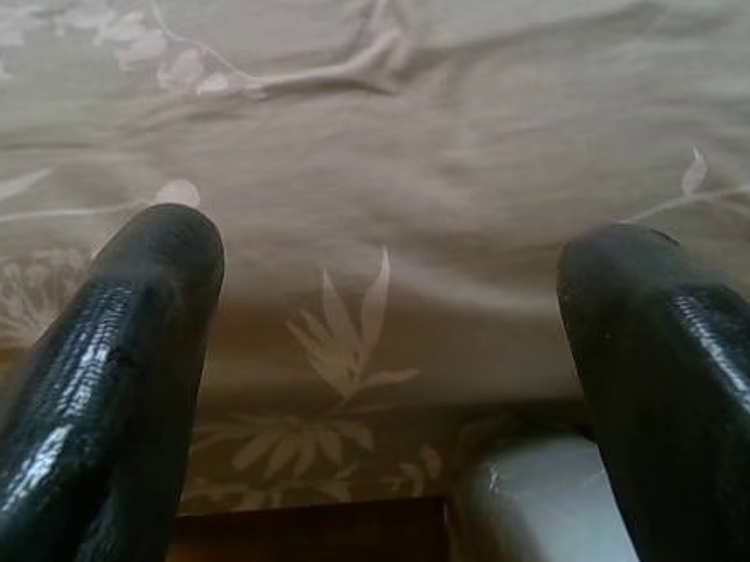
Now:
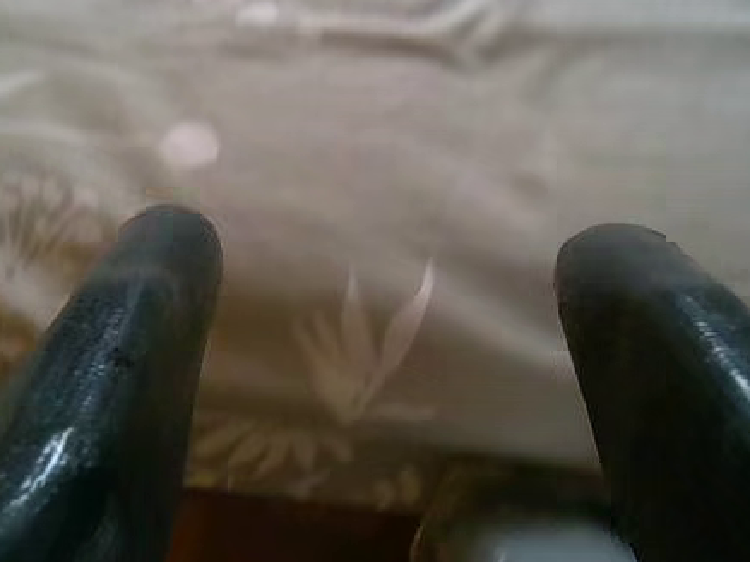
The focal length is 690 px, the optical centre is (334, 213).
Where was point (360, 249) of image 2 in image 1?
[326, 249]
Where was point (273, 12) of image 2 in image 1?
[224, 82]
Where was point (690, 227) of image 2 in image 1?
[589, 174]
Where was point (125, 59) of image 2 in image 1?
[114, 143]
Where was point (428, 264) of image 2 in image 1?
[384, 250]
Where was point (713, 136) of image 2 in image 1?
[594, 99]
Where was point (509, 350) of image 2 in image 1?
[464, 305]
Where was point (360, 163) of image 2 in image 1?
[314, 183]
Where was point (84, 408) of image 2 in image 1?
on the gripper
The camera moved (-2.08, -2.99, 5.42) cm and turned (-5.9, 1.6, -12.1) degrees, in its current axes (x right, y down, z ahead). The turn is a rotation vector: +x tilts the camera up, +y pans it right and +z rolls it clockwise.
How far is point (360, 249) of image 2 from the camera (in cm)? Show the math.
Same point in image 1: (326, 249)
Lens distortion: small
Without the rotation = (326, 249) rotated by (5.9, -1.6, 12.1) degrees = (307, 174)
Parallax in y = 174 - 249 = -75 px
Pixels from centre = 174 - 213 = -39 px
Depth = (focal length * move down - pixels from centre * move ahead) / parallax = (690 * (-2.99) - (-39) * 5.42) / (-75) = (-2063.1 - (-211.38)) / (-75) = -1851.72 / (-75) = 24.7 cm
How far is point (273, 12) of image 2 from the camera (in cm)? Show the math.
Same point in image 1: (224, 82)
Lens distortion: small
Without the rotation = (224, 82) rotated by (5.9, -1.6, 12.1) degrees = (240, -17)
Parallax in x = 240 - 273 = -33 px
Pixels from centre = 240 - 334 = -94 px
Depth = (focal length * move right - pixels from centre * move ahead) / parallax = (690 * (-2.08) - (-94) * 5.42) / (-33) = (-1435.2 - (-509.48)) / (-33) = -925.72 / (-33) = 28.1 cm
